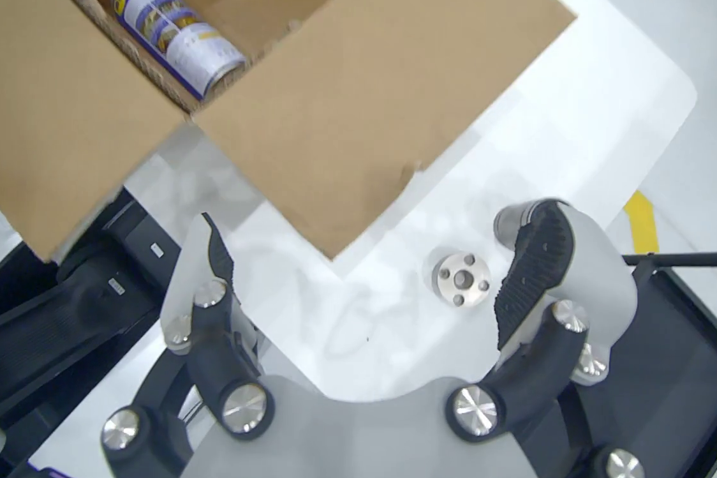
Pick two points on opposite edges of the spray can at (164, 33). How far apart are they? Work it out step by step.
Actual size ≈ 5.8 cm
Edge pixels: (148, 50), (189, 7)
Size in the image = √((189 − 148)² + (50 − 7)²) = 59 px
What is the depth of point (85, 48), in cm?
17.7
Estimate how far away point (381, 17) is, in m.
0.190
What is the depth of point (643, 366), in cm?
52.4
